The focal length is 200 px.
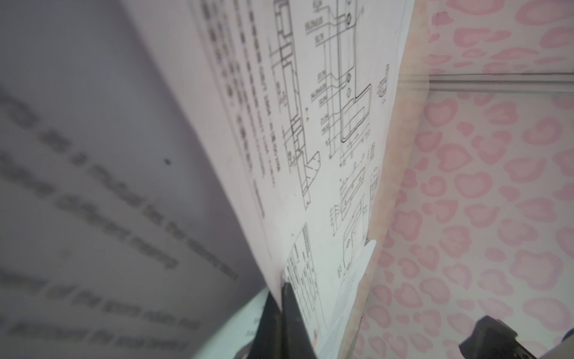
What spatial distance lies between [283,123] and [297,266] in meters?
0.078

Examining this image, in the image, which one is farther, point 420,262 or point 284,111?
point 420,262

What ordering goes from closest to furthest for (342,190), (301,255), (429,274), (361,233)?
(301,255) < (342,190) < (361,233) < (429,274)

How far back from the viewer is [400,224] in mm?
620

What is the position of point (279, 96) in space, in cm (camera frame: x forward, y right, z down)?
(6.7, -0.1, -2.6)

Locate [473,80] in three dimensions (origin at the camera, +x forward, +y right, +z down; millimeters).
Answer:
(476, 459, -220)

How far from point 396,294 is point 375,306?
0.277 ft

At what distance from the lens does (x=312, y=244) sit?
0.405ft

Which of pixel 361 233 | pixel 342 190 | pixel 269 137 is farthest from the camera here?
pixel 361 233

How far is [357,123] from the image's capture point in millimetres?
132

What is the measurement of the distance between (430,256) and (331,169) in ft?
2.151

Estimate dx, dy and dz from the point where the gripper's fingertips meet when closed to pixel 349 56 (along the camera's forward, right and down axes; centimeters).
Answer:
(0.6, 3.5, -10.8)

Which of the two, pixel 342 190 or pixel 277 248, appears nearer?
pixel 277 248

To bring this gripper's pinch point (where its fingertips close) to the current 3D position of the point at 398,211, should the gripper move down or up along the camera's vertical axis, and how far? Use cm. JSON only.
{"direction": "down", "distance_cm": 4.3}

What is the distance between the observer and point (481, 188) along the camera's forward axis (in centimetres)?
51.0

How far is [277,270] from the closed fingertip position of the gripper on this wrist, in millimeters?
11

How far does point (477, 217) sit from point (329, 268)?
0.590 meters

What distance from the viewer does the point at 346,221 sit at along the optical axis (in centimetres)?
16.8

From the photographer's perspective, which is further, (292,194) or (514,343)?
(514,343)

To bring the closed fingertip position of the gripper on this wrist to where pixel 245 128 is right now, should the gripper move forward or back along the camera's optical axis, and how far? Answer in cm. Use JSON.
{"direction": "back", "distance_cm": 3.6}

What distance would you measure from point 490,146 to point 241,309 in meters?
0.685

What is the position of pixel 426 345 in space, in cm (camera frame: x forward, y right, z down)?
(60.6, 44.1, 47.0)

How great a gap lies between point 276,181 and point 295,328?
1.85 inches

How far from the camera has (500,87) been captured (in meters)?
0.459

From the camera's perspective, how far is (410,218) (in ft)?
1.984

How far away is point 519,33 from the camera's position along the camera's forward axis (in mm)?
320

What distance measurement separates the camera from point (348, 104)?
0.114m
